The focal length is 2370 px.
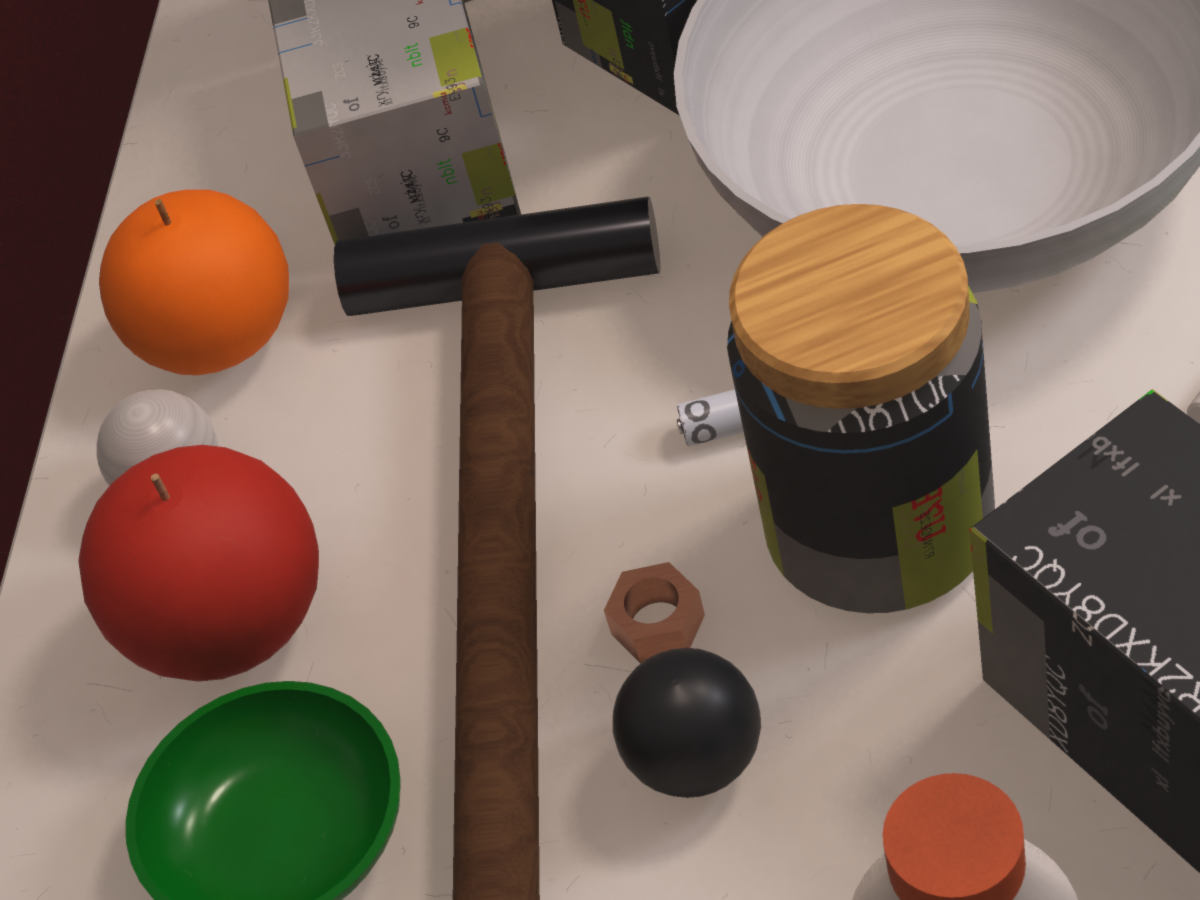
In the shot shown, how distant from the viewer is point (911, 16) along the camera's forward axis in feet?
2.810

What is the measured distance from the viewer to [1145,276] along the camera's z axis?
0.783 metres

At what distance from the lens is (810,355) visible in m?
0.638

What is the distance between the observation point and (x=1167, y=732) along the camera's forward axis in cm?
61.0

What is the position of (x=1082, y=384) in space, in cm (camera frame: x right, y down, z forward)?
(15.5, -2.1, 76.0)

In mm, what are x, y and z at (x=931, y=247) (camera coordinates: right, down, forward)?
(91, -56, 654)

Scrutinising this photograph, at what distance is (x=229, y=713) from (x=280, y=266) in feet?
0.553

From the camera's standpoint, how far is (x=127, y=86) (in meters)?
2.000

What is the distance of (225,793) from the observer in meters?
0.715

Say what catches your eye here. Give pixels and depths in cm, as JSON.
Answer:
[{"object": "nut", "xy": [646, 593], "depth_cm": 73.1}, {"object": "ball", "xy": [686, 722], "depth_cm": 66.1}]

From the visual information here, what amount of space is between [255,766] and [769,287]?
0.710ft

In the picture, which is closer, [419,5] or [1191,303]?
[1191,303]

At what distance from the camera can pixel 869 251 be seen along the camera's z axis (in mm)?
657

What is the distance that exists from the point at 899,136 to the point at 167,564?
1.008 feet

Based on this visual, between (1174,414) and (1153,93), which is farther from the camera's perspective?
(1153,93)

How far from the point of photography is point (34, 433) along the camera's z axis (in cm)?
177.1

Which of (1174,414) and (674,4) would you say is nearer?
(1174,414)

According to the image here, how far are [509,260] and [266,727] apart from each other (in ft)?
0.608
